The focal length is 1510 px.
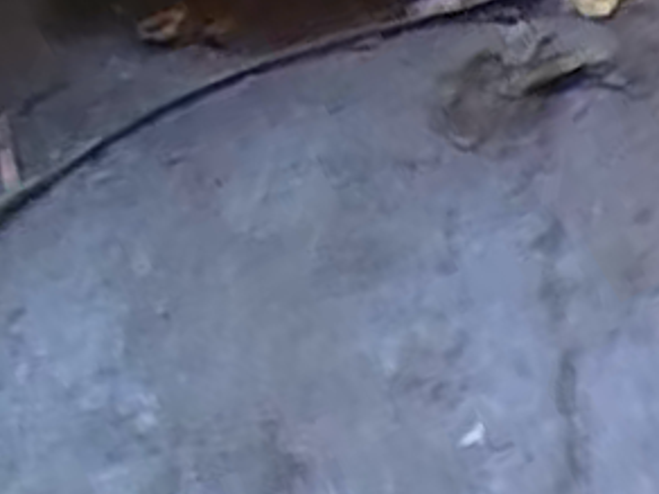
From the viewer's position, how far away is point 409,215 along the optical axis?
112.8cm

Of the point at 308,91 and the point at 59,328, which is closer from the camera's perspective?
the point at 59,328

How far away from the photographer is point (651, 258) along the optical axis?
1077mm

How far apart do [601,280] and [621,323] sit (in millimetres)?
46

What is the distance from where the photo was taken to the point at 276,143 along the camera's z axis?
3.936 ft

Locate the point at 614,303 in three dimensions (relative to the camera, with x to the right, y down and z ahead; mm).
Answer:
(201, 40, 1051)

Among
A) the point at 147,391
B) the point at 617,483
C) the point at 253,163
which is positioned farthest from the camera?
the point at 253,163

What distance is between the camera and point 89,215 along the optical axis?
1.174 m

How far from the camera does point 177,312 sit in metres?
1.102

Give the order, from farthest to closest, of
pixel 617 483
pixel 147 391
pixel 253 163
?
pixel 253 163 → pixel 147 391 → pixel 617 483

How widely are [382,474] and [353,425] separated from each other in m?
0.047

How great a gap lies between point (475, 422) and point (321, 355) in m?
0.121

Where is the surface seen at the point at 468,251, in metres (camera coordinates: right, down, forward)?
(0.100, 0.003, 1.092)

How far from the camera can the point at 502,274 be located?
1077 mm

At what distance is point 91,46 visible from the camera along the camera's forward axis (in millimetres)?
1317

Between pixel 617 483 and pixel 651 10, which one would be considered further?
pixel 651 10

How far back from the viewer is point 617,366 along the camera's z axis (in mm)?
1003

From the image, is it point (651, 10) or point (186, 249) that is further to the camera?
point (651, 10)

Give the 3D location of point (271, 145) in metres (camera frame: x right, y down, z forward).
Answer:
(-0.044, -0.080, 1.195)

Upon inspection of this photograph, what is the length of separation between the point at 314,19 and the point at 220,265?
275mm

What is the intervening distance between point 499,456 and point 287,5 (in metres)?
0.506

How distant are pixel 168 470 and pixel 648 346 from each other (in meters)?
0.329

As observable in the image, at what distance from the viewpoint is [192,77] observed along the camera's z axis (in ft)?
4.201
